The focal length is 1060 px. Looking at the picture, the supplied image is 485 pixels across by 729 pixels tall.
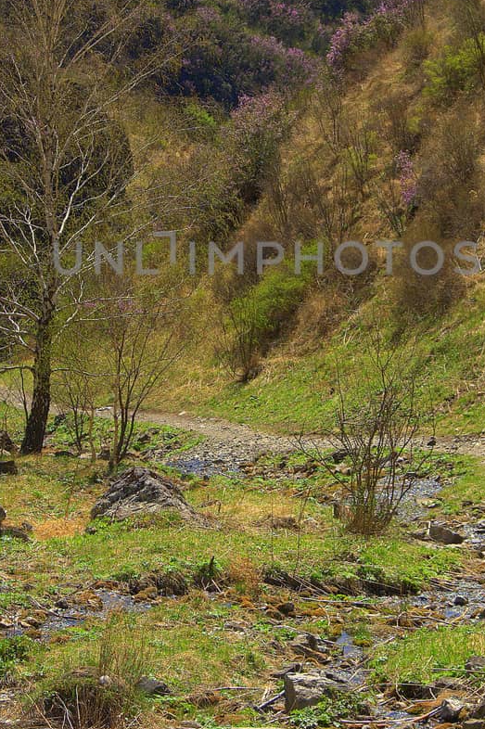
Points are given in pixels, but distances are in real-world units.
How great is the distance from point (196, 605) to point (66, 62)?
41.8 feet

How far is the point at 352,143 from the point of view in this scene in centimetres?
3262

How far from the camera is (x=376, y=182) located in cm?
3074

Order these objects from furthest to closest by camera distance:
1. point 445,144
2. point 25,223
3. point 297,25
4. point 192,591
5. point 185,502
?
point 297,25, point 445,144, point 25,223, point 185,502, point 192,591

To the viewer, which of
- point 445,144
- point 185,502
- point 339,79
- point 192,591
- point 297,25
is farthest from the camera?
point 297,25

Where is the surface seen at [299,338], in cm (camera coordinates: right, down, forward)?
(150, -70, 2826)

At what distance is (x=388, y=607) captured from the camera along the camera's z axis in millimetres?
9643

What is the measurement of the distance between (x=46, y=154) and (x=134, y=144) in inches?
87.4

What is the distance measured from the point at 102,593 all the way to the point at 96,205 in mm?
11198

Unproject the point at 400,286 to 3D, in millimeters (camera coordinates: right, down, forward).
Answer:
(3890, -1944, 26152)

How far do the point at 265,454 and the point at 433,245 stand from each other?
8.59 m

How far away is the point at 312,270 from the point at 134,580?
812 inches

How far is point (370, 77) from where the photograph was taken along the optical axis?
36230mm

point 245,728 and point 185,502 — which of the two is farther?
point 185,502

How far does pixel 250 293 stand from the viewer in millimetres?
30470

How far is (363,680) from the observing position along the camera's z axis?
7723mm

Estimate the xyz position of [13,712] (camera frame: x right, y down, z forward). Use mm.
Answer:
(-1366, 2062, 6643)

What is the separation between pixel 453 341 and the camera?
22.5 meters

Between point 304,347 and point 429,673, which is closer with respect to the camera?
point 429,673

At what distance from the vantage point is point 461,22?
1227 inches

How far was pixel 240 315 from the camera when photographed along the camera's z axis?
2917 centimetres

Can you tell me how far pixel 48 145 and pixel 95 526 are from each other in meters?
8.20

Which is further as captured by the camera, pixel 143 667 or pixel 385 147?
pixel 385 147
